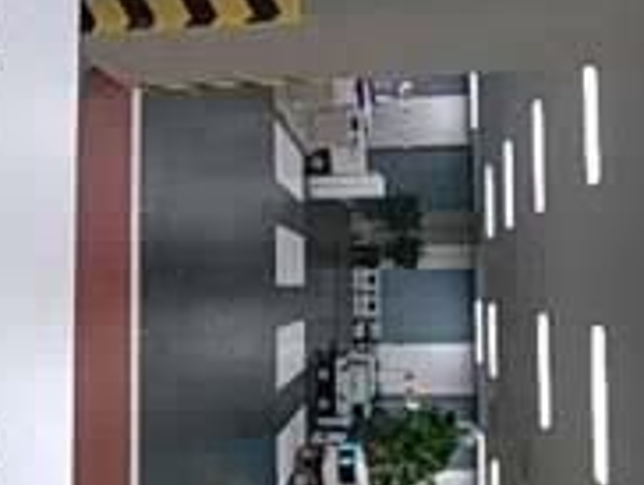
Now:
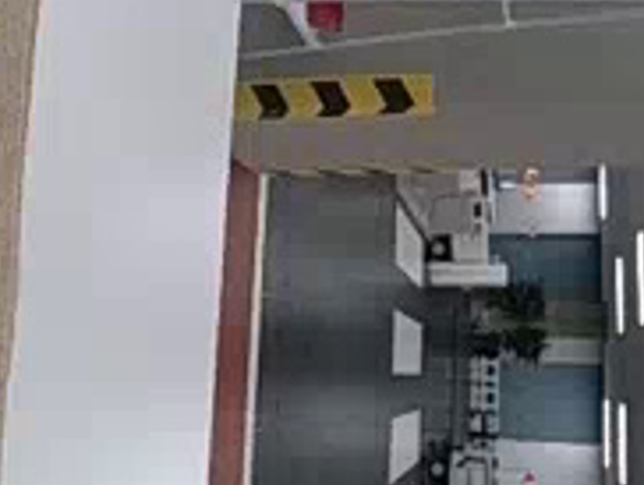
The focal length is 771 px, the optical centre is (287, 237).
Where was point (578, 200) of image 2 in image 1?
[450, 112]
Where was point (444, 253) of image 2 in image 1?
[323, 166]
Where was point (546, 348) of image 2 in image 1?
[423, 256]
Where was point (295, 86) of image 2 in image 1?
out of view
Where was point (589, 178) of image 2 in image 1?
[460, 90]
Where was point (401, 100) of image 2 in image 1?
[268, 9]
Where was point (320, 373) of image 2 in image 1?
[203, 286]
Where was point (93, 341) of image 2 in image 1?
out of view
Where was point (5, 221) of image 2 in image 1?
out of view
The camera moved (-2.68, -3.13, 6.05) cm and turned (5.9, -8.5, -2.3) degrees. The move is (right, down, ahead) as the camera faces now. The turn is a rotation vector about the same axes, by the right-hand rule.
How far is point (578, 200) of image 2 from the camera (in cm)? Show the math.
In image 1: (450, 112)
Lens distortion: small
Without the rotation = (450, 112) rotated by (-5.9, 8.5, 2.3) degrees = (575, 198)
Disparity in x = 575 - 578 = -3 px, too small to triangulate
Estimated depth ≈ 1321.8 cm
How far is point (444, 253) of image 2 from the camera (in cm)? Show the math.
In image 1: (323, 166)
Lens distortion: small
Without the rotation = (323, 166) rotated by (-5.9, 8.5, 2.3) degrees = (440, 249)
Disparity in x = 440 - 444 = -4 px, too small to triangulate
Estimated depth ≈ 918.1 cm
